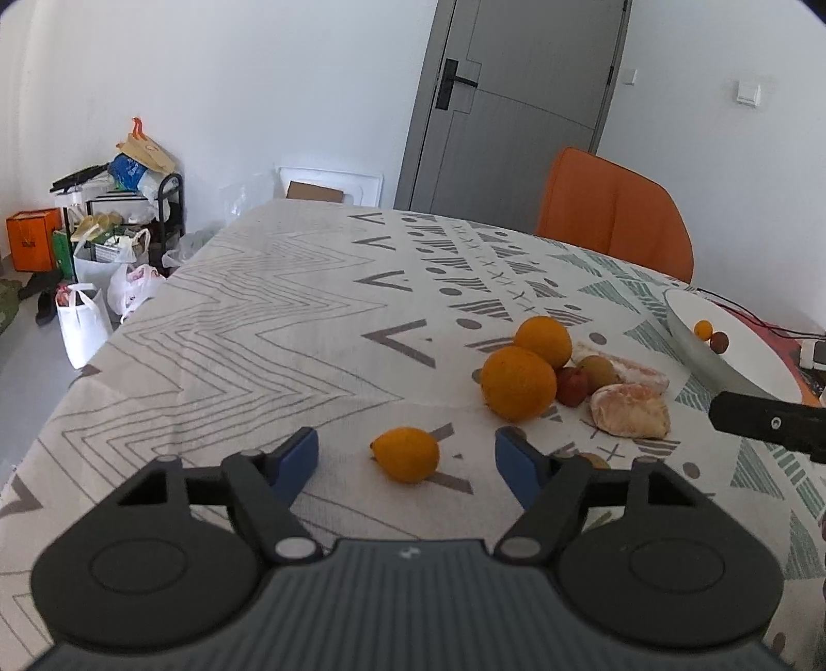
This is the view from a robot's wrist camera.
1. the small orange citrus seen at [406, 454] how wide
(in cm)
2.6
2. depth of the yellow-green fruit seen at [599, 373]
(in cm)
22.5
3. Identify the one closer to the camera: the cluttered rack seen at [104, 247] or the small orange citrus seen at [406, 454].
small orange citrus
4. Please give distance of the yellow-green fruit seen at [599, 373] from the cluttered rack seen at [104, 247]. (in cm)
163.2
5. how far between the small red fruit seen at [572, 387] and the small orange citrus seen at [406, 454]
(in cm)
11.9
